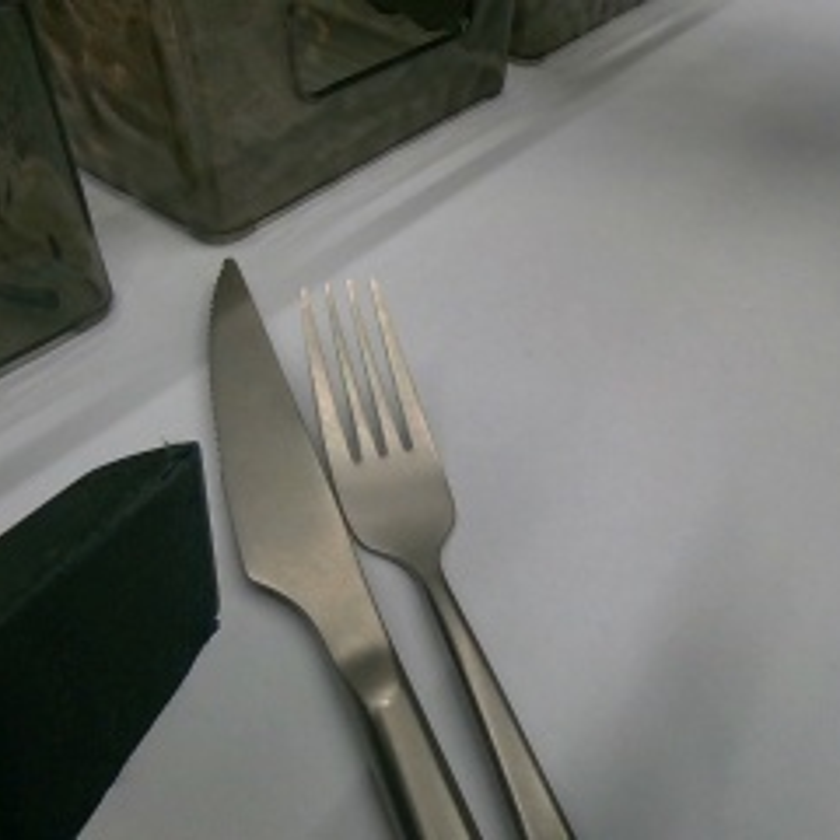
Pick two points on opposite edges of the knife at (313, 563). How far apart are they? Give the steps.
Physical span ~ 1.8 cm
Edges: (263, 585), (350, 548)
Span in the image = sqrt((350 - 263)**2 + (585 - 548)**2) = 95 px
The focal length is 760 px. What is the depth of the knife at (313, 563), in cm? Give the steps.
Distance = focal length * physical span / span in the image = 760 * 1.8 / 95 = 14.4 cm
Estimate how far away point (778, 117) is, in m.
0.32
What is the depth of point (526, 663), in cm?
14.6
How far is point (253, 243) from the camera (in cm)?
22.1
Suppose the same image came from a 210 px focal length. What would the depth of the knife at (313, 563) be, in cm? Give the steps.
Distance = focal length * physical span / span in the image = 210 * 1.8 / 95 = 4.0 cm
